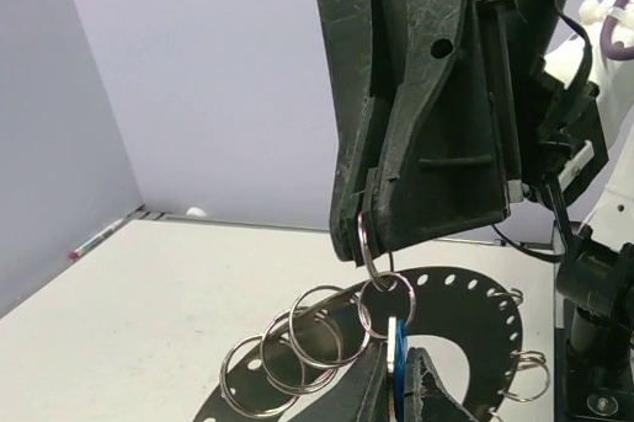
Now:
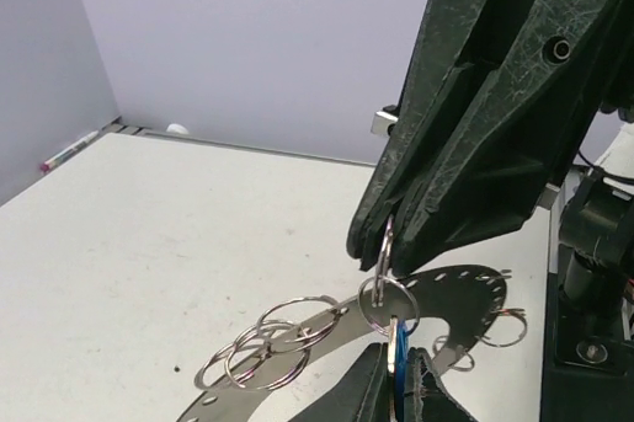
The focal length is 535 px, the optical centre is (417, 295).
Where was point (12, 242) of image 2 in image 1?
[42, 327]
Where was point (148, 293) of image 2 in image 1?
[168, 369]
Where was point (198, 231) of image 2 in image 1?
[216, 307]
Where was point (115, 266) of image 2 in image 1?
[137, 344]
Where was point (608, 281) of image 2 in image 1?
[613, 332]
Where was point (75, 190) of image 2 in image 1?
[101, 274]
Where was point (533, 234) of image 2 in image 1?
[538, 291]
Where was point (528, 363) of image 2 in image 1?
[540, 419]
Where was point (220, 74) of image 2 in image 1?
[235, 159]
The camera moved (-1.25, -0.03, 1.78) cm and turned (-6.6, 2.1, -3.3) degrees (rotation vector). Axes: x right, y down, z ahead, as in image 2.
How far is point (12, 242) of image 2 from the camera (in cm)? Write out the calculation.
Same point in image 1: (42, 327)
Lens distortion: small
Corrected for the turn = (42, 327) rotated by (6.6, -2.1, 3.3) degrees = (12, 242)
Disparity in x = 12 - 12 = 0 px, too small to triangulate
Estimated depth ≈ 63.3 cm
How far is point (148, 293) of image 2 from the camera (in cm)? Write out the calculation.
Same point in image 1: (168, 369)
Lens distortion: small
Corrected for the turn = (168, 369) rotated by (6.6, -2.1, 3.3) degrees = (144, 293)
Disparity in x = 144 - 148 = -4 px, too small to triangulate
Estimated depth ≈ 57.6 cm
